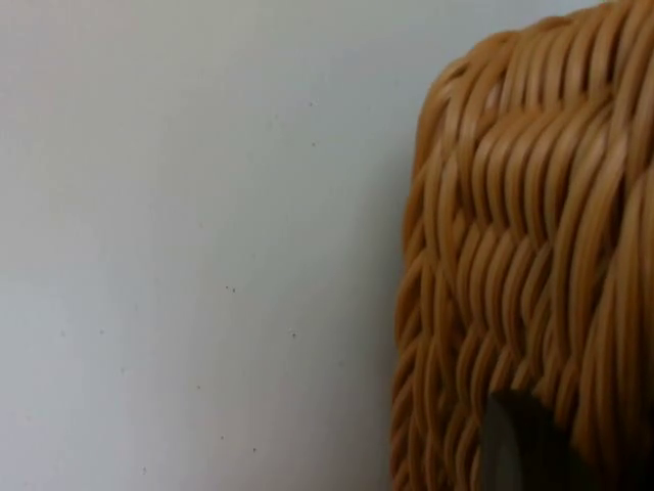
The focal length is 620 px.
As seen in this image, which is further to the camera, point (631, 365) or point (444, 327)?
point (444, 327)

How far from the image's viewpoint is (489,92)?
0.423ft

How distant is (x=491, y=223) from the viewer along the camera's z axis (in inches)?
4.94

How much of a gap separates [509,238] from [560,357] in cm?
2.5

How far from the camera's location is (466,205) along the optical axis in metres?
0.129

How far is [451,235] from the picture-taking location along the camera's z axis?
132 mm

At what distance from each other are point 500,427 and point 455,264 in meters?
0.038

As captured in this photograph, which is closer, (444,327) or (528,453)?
(528,453)

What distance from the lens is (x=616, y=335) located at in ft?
0.322

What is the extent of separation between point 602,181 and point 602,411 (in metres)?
0.037

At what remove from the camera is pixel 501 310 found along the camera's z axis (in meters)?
0.123

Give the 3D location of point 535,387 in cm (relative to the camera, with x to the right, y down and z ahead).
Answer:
(3.8, 2.4, 11.6)

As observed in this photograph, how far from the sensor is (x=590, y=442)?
0.340ft

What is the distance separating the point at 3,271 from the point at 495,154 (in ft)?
0.376

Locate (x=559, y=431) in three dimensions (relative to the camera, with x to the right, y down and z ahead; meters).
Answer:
(0.036, 0.027, 0.099)

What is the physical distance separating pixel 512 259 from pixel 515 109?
2.9 centimetres

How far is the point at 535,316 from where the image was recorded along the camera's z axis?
114 mm

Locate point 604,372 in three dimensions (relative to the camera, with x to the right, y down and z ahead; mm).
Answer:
(43, 18, 99)

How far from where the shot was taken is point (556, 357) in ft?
0.356

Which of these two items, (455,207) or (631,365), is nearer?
(631,365)
